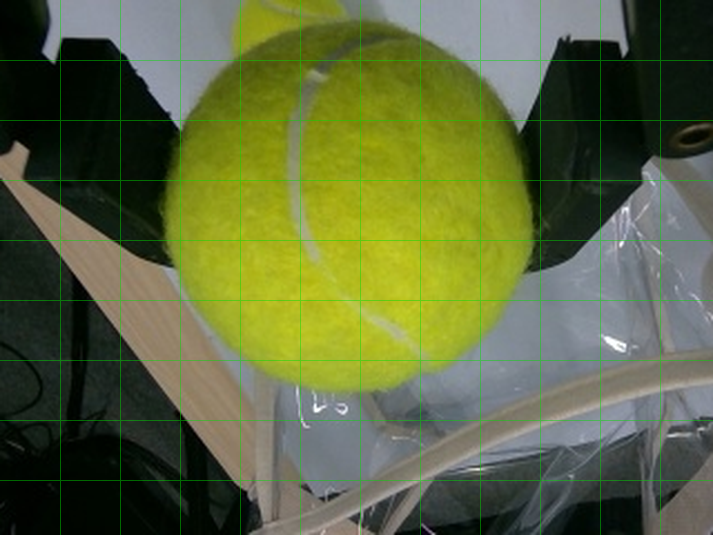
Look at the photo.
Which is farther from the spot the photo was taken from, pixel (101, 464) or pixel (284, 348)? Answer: pixel (101, 464)
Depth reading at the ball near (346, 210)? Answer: about 0.067 m
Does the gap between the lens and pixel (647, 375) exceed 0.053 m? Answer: yes
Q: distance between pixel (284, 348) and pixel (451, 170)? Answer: about 0.038 m
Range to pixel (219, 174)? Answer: about 0.073 m
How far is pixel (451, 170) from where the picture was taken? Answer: about 0.070 m
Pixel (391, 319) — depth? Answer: about 0.073 m
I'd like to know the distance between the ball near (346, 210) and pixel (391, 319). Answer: about 0.018 m
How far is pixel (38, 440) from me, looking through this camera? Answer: about 1.583 m
